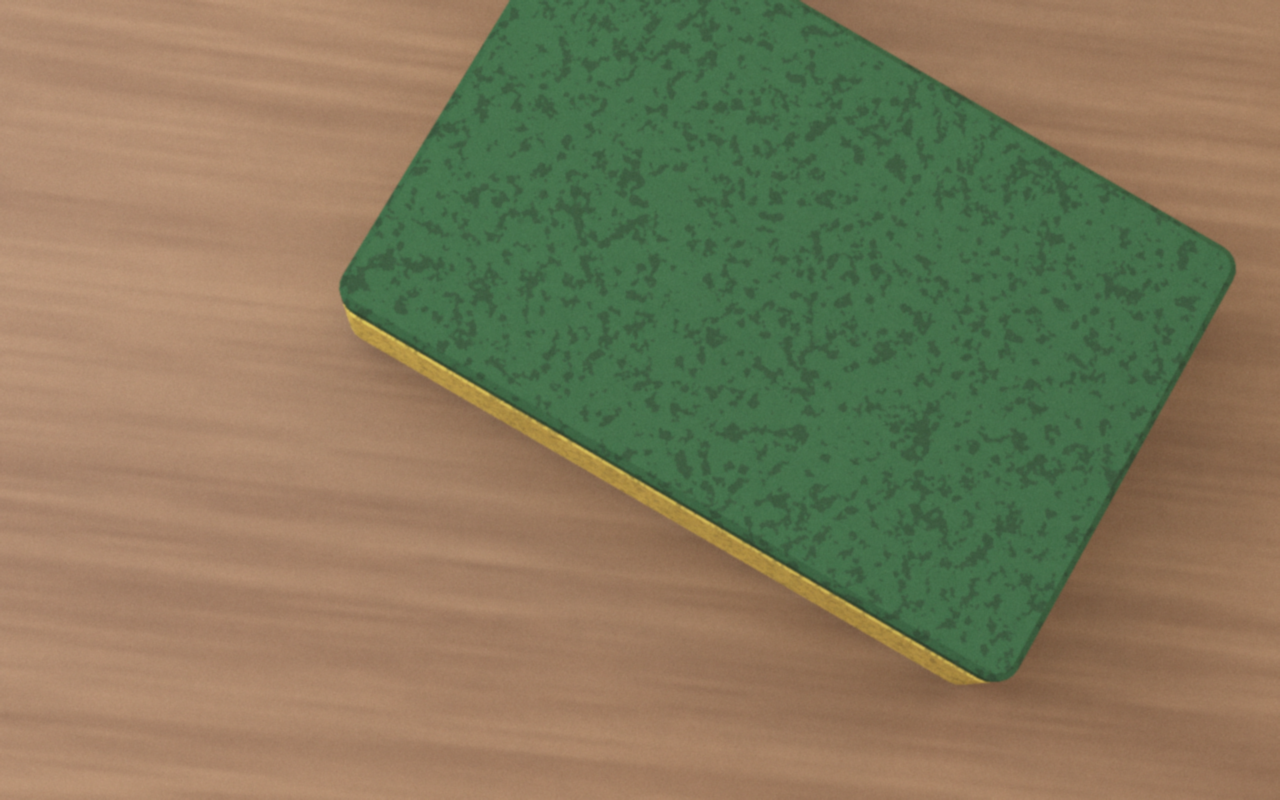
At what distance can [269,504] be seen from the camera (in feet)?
1.153

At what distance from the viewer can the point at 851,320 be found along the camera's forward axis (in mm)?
330

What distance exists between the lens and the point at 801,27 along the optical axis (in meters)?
0.335

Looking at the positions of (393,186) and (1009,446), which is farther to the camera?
(393,186)

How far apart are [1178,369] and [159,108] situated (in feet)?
0.471

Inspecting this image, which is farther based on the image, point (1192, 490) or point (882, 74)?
point (1192, 490)

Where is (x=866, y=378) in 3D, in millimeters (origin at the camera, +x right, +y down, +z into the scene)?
(29, -3, 330)

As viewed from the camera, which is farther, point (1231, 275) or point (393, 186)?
point (393, 186)

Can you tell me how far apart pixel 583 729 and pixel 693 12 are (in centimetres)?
9.8

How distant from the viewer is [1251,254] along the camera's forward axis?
0.364 metres

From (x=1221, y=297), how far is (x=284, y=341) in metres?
0.127

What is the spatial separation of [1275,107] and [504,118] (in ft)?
0.375

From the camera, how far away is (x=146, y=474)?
351 mm

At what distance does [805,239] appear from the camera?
1.087 feet

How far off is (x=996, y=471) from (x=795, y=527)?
0.027 m

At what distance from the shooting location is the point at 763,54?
33.4 centimetres

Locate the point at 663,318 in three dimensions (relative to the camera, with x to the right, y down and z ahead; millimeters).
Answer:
(3, -10, 329)

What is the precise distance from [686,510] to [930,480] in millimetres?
32

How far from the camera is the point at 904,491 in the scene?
32.8 cm

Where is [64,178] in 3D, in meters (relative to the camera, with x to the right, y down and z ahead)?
(-0.080, -0.031, 0.355)

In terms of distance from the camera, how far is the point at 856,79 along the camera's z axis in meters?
0.334
